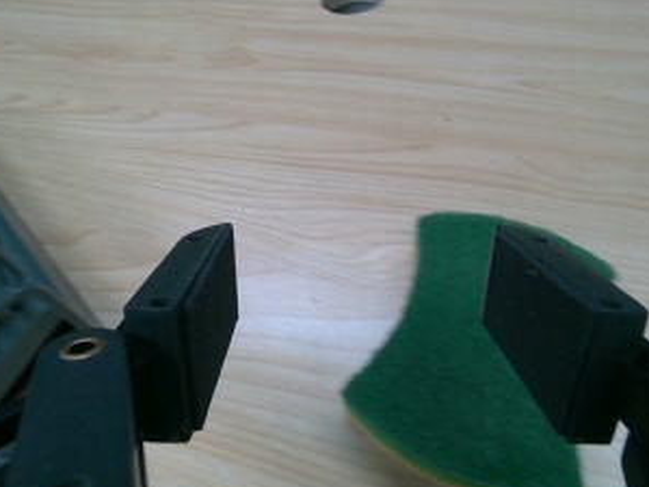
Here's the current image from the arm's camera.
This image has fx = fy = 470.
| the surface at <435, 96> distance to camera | 27.8 cm |
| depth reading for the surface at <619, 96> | 25.8 cm |
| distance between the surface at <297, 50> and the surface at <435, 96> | 10.8 cm |
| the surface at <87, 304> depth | 22.6 cm |
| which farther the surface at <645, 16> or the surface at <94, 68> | The surface at <94, 68> |
